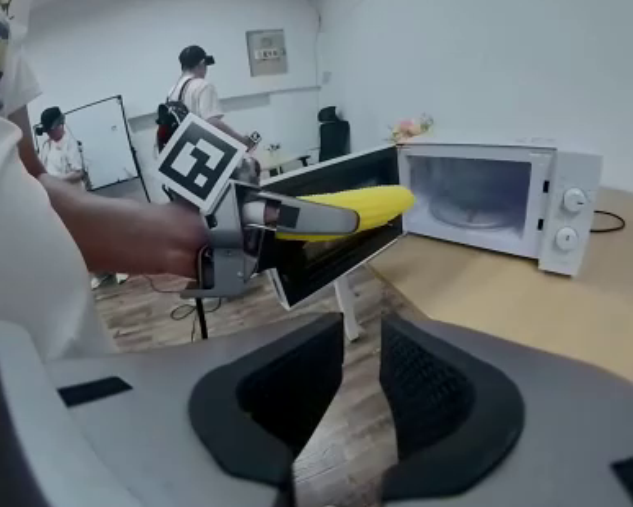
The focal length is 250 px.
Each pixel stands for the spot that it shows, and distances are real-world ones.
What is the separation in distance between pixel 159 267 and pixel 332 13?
9.126 ft

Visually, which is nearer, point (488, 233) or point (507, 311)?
point (507, 311)

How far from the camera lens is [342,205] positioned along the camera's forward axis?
243mm

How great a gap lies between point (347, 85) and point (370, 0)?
821mm

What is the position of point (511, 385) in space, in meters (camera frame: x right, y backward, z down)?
(0.049, -0.053, 0.039)

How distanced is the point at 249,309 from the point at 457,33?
201.4 cm

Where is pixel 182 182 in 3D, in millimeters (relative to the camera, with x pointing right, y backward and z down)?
(-112, -191, -53)

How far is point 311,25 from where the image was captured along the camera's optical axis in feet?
6.664

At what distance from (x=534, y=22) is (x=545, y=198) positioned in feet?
3.189

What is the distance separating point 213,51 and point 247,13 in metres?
0.552

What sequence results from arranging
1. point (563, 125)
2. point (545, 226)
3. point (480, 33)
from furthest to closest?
point (480, 33) > point (563, 125) > point (545, 226)

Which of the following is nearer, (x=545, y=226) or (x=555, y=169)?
(x=555, y=169)

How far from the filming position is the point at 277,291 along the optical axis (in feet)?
1.555

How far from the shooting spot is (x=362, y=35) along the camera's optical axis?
1513 millimetres

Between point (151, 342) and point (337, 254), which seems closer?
point (337, 254)

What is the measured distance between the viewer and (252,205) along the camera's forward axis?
220 mm

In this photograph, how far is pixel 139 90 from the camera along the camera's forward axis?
74.05 inches

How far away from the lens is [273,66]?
2.173 metres

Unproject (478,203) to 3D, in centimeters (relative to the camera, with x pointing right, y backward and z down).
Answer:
(44.3, -58.1, -12.0)

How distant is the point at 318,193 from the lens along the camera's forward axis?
0.432 m

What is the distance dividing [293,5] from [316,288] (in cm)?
305.2

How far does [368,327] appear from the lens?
1281mm

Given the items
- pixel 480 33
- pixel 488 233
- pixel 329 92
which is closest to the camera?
pixel 488 233
